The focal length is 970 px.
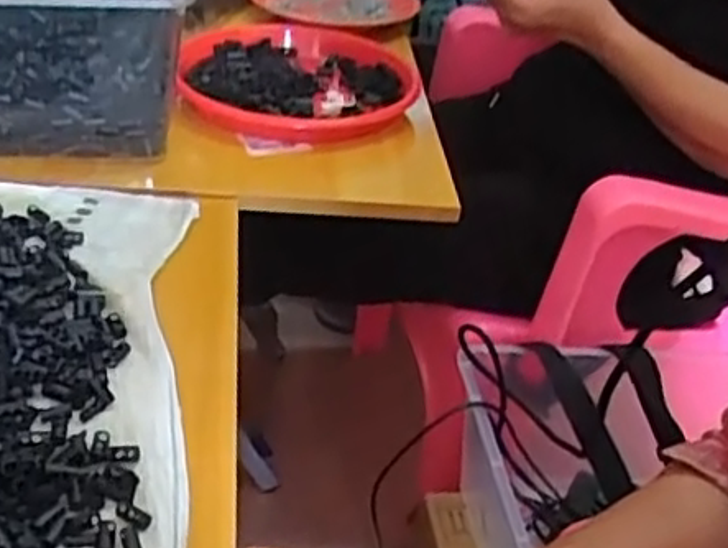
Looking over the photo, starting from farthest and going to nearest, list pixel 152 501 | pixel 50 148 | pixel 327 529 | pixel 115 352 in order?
pixel 327 529 > pixel 50 148 > pixel 115 352 > pixel 152 501

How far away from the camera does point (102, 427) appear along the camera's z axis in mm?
533

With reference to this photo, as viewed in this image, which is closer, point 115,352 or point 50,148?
point 115,352

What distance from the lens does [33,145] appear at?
773 mm

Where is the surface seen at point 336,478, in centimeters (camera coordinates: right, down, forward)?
(-3.4, 25.0, 118.2)

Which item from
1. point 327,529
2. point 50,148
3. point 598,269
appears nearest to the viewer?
point 50,148

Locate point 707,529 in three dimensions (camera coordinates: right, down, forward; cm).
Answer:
(13.7, 10.2, 39.8)

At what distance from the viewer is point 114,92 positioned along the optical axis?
773 millimetres

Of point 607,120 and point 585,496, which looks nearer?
point 585,496

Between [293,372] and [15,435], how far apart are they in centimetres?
86.3

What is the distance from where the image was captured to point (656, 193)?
85.4cm

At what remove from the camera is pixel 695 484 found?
42.0 centimetres

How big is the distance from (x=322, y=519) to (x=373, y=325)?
0.320m

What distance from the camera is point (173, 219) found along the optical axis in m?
0.728

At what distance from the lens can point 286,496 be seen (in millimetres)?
1161

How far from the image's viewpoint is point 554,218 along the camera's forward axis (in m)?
1.064

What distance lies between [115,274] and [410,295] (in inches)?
17.82

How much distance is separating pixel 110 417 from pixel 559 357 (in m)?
0.478

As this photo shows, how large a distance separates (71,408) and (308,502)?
65.8 centimetres

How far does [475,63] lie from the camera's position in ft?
4.060

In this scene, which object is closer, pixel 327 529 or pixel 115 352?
pixel 115 352

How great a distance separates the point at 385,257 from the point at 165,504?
0.547 m

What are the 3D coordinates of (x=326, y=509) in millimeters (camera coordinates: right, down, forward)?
(-45, 283, 1157)
